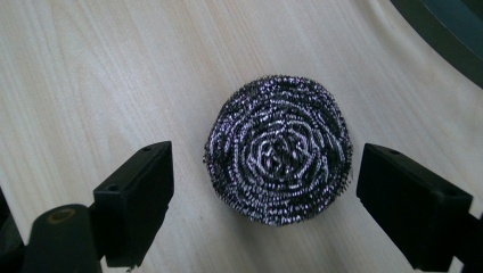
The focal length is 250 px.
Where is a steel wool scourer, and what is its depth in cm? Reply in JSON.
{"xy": [278, 149], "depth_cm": 9.3}
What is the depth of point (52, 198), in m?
0.135
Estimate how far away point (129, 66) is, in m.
0.136
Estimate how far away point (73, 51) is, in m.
0.138
